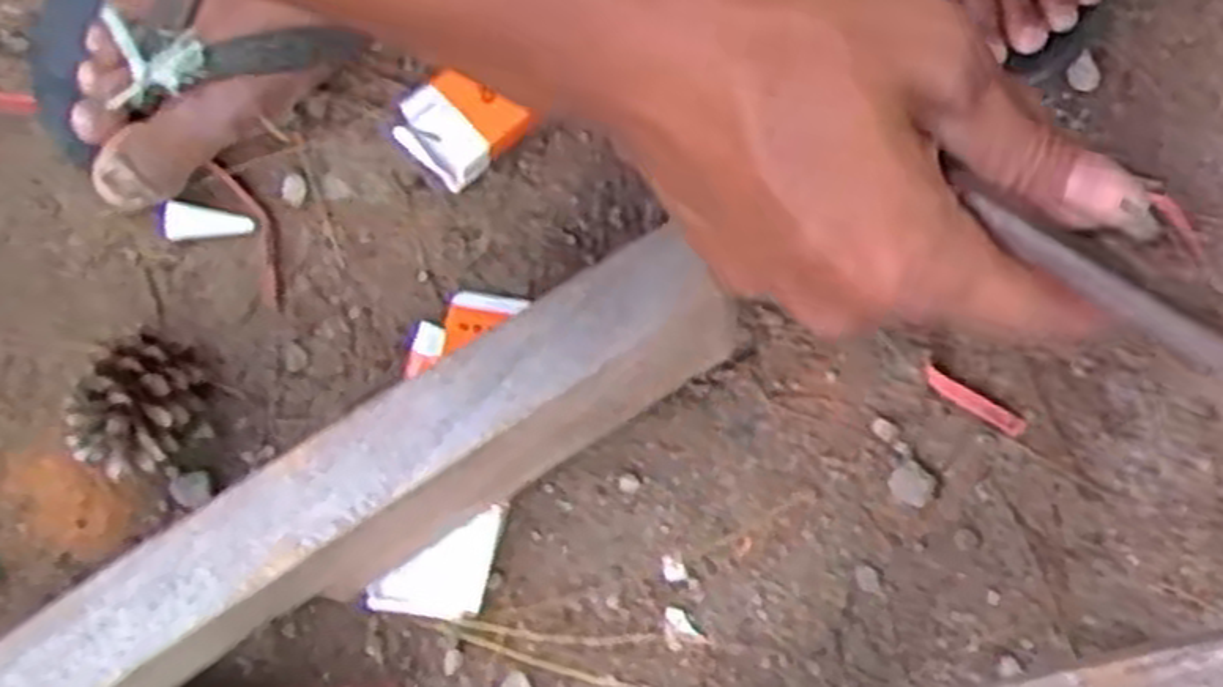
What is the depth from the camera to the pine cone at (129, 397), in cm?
48.8
